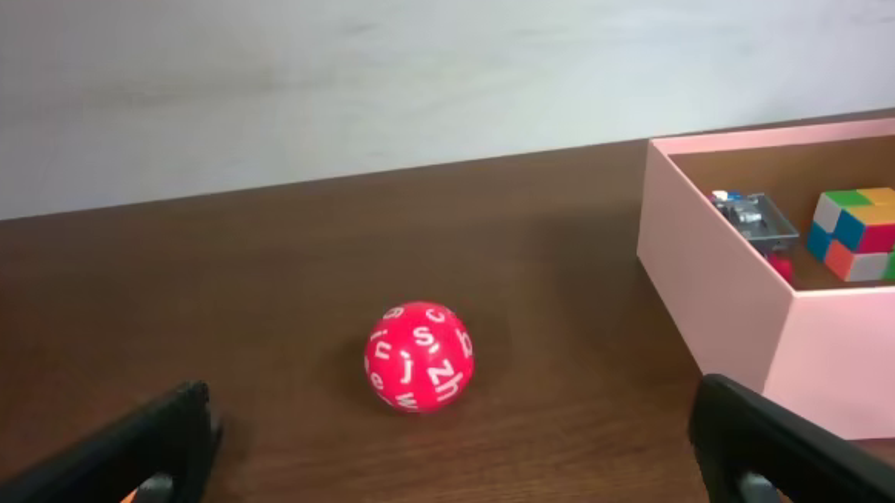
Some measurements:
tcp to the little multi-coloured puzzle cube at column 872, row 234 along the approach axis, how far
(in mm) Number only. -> 235
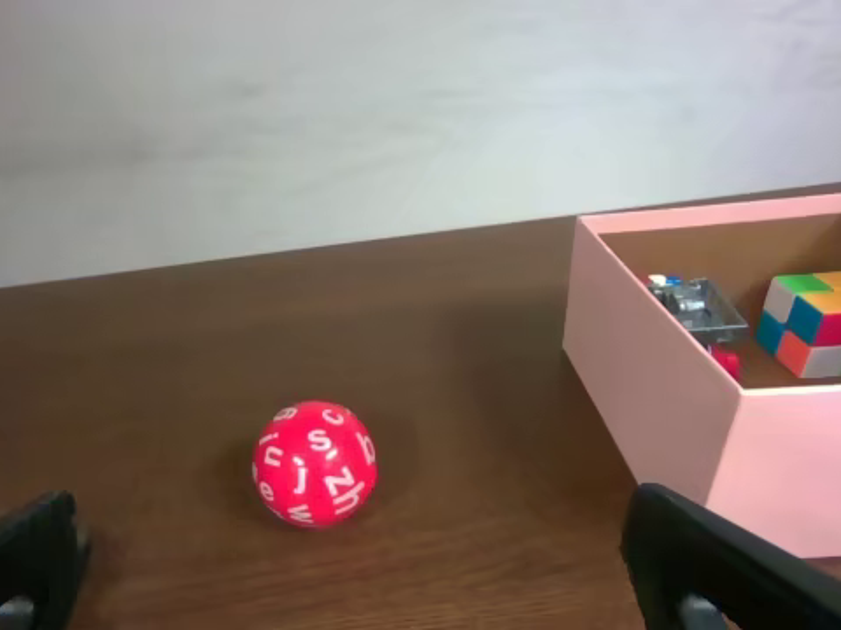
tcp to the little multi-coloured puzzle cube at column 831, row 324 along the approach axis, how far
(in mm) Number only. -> 235
